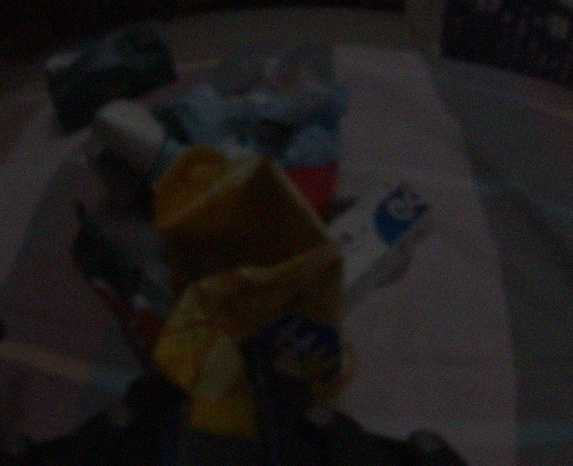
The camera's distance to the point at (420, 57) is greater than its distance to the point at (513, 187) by 0.171 m.
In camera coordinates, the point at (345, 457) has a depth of 0.061 m.
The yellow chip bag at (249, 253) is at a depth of 0.115 m.
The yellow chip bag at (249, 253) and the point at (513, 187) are 0.282 m apart.
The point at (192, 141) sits 0.285 m from the camera.
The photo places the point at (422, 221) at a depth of 0.246 m.
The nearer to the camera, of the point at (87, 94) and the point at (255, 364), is the point at (255, 364).
